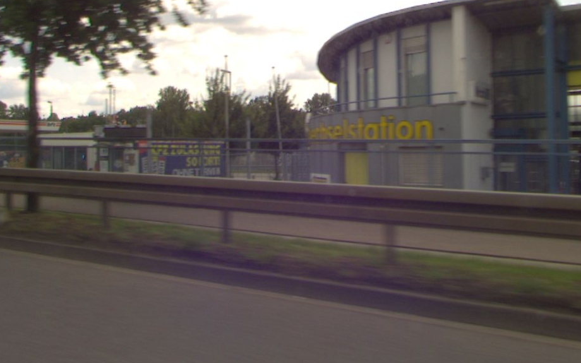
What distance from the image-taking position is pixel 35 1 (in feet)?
28.6

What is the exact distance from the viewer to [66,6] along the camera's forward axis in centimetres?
1029

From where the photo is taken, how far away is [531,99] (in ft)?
66.7

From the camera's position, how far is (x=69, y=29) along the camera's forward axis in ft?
37.4

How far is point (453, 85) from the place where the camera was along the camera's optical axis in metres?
19.1

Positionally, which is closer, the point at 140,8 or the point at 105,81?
the point at 140,8

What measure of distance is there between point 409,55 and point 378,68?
4.40 ft

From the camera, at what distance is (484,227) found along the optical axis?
16.9 ft

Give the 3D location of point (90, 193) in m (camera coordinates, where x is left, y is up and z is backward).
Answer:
(2.47, -0.13, -7.79)

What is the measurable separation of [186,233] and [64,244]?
1.44 metres

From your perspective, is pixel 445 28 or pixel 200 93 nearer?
pixel 445 28

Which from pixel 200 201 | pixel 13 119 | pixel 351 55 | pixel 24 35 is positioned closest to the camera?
pixel 200 201

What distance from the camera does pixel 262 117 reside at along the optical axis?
128ft

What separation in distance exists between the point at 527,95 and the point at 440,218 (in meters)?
15.8

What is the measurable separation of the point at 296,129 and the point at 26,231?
101 ft

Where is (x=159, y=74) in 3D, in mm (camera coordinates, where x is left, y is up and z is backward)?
(2394, 1887, -11329)

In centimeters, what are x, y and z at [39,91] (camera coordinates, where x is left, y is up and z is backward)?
(379, 131, -943)

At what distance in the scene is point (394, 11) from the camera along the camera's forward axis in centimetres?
1950

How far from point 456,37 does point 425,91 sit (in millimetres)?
2380

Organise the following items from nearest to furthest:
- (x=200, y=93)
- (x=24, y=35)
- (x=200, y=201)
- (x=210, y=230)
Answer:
(x=200, y=201)
(x=210, y=230)
(x=24, y=35)
(x=200, y=93)

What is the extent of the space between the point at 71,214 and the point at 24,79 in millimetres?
3473

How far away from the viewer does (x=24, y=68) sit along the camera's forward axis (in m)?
11.4

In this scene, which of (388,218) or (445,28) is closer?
(388,218)
